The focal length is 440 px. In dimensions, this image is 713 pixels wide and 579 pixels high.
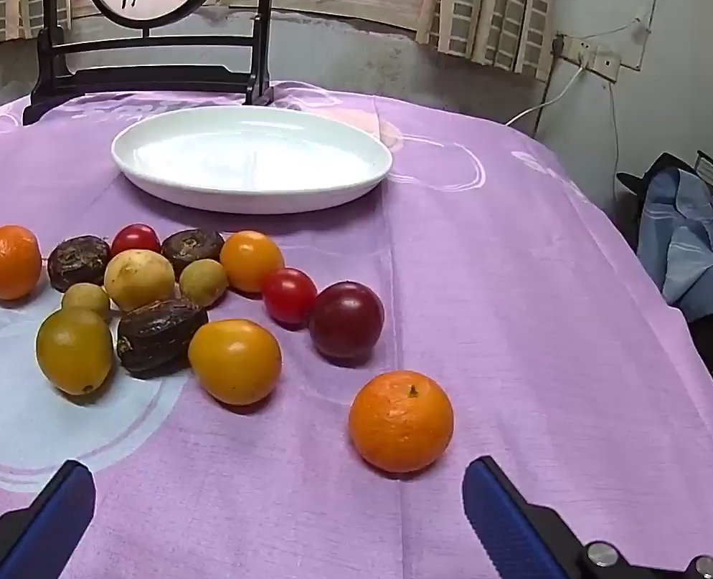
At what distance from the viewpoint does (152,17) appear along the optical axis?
1.576 feet

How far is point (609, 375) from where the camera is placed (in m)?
0.25

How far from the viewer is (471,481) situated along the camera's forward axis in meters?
0.11

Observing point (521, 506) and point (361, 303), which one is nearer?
point (521, 506)

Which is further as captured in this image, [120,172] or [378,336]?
[120,172]

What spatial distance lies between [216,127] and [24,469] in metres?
0.41

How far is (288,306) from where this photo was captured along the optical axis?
9.06 inches

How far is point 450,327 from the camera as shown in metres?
0.26

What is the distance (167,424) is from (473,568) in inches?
5.59

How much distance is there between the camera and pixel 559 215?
428mm

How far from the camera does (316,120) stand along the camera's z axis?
476 millimetres

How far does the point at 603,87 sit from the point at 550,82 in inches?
7.20

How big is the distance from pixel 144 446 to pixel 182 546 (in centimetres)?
4.9

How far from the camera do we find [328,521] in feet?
0.49

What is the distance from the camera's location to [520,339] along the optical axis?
25.8 centimetres

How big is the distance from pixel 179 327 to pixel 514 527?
162mm

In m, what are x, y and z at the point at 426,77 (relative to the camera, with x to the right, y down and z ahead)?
(0.208, -0.578, 1.102)

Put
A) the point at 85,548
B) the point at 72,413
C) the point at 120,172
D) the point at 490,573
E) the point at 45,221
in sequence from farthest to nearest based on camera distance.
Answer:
1. the point at 120,172
2. the point at 45,221
3. the point at 72,413
4. the point at 490,573
5. the point at 85,548

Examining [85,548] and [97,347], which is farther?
[97,347]

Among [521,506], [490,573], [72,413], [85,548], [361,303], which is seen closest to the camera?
[521,506]

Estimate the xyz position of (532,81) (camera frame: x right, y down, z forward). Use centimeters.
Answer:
(50.6, -58.0, 106.3)

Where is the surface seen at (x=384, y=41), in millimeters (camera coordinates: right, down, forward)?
(100, -663, 1047)

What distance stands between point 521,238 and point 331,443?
26.4 centimetres
